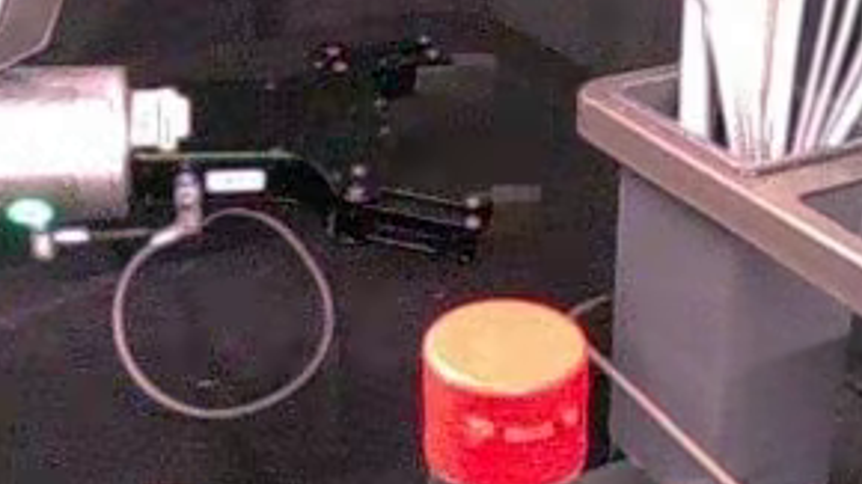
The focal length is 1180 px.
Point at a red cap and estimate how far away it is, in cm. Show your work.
Location: (506, 363)
Opposite edges: (423, 399), (587, 399)
Apparent size = 587 - 423 = 164 px
True size ~ 2.8 cm
Depth = focal length * true size / apparent size = 1180 * 2.8 / 164 = 20.1 cm
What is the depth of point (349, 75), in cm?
46.0
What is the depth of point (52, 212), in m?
0.42
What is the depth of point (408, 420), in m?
0.44
